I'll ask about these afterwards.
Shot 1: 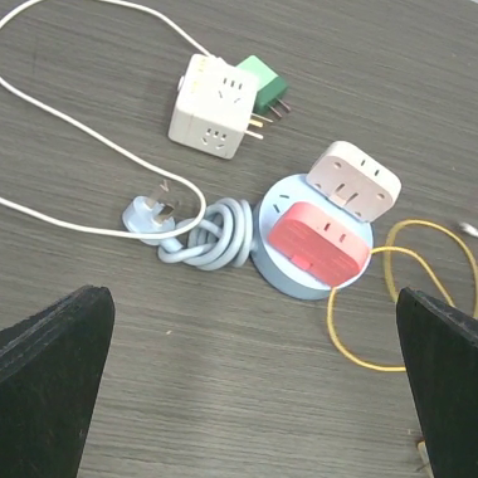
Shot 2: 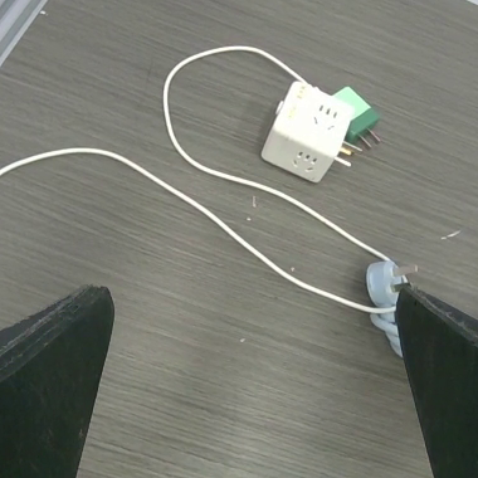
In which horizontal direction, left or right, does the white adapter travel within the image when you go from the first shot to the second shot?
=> right
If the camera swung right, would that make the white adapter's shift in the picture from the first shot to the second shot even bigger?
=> no
